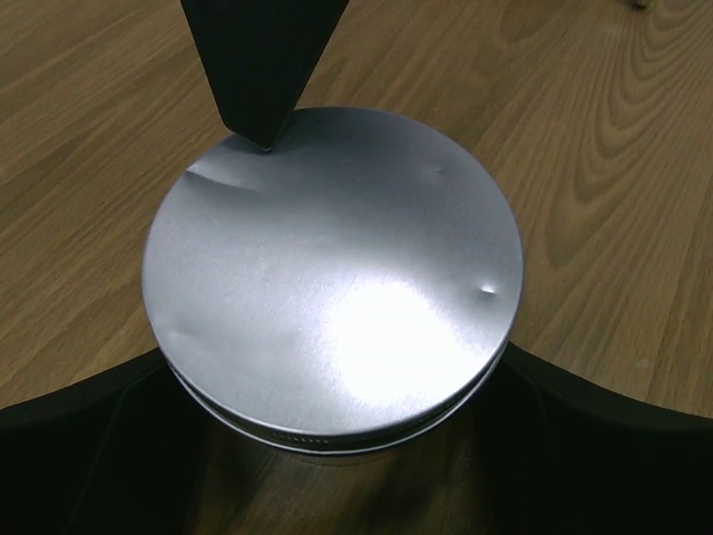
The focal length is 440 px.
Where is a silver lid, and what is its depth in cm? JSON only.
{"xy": [332, 275], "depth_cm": 9.0}
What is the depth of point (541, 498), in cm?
8.4
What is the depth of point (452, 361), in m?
0.082
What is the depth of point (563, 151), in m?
0.195
